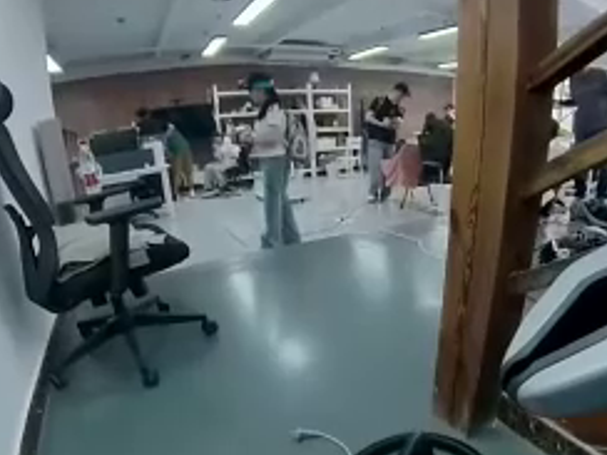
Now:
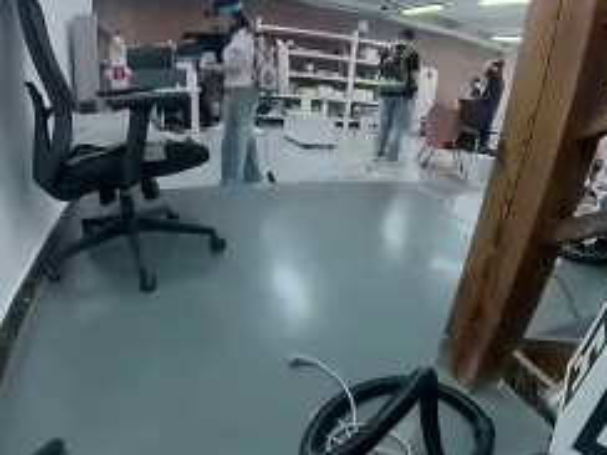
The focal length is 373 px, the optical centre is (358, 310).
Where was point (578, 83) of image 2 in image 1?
[512, 149]
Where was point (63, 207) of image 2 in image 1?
[58, 315]
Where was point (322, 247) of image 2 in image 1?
[308, 313]
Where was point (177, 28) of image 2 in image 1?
[137, 104]
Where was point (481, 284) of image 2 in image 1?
[458, 340]
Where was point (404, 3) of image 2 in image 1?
[350, 49]
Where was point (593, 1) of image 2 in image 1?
[514, 69]
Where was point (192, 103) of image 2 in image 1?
[163, 179]
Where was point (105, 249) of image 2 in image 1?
[105, 350]
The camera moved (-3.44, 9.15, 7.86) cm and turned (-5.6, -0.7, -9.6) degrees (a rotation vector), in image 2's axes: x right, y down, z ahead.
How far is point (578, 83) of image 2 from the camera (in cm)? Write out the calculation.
Same point in image 1: (512, 149)
Lens distortion: too large to triangulate
Estimated depth ≈ 56.9 cm
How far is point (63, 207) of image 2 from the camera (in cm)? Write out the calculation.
Same point in image 1: (58, 315)
Lens distortion: too large to triangulate
Estimated depth ≈ 154.0 cm
